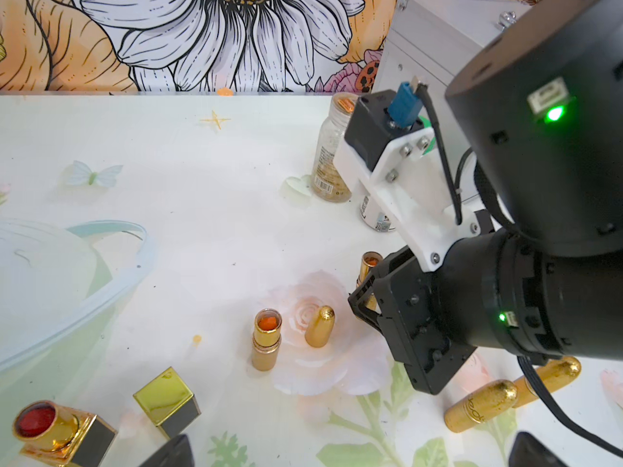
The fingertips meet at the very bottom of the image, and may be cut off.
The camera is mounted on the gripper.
Operator: How far does the hand need to go straight ahead to be even with the gold lipstick located at (65, 434) (centimeters)? Round it. Just the number.
Robot: 4
Operator: lateral offset of the gold lipstick located at (65, 434) from the gripper fingers (centimeters)? Round it.
Robot: left: 14
